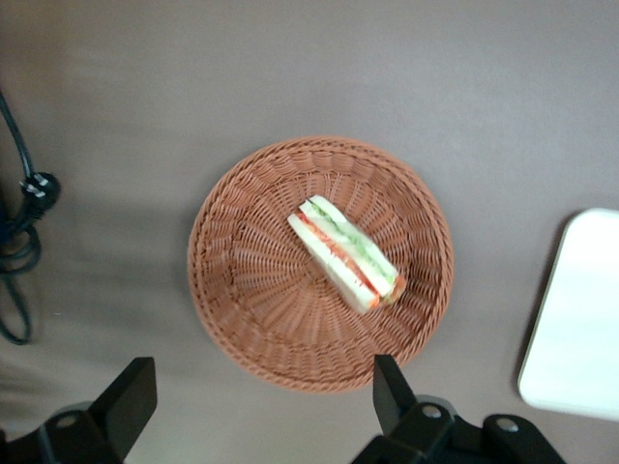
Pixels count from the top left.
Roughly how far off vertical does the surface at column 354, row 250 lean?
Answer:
39°
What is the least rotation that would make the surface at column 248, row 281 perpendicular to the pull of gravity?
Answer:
4°
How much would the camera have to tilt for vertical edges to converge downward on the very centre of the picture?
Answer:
11°
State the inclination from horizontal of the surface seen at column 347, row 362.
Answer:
58°
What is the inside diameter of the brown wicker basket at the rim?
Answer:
0.28 m
